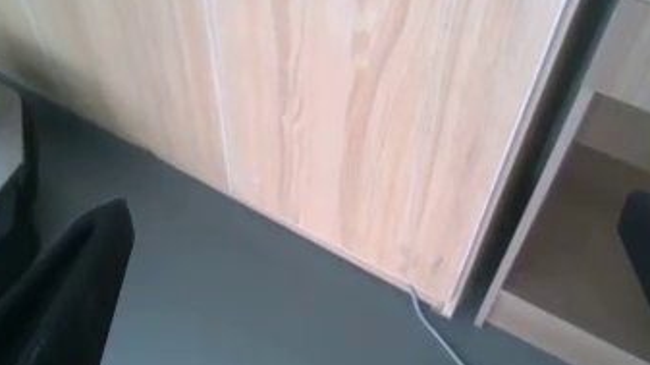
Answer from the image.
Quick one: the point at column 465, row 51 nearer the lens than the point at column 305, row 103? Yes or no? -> Yes
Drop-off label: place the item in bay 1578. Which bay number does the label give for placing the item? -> The label says to place the item in bay 1578.
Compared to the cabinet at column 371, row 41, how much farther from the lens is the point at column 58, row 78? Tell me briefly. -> Roughly 15.5 in farther from the camera.
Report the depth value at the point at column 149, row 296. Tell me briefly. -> Close to 41.2 in.
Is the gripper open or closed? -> It is open.
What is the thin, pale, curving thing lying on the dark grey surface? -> A cable or cord
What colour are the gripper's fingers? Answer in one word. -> Black
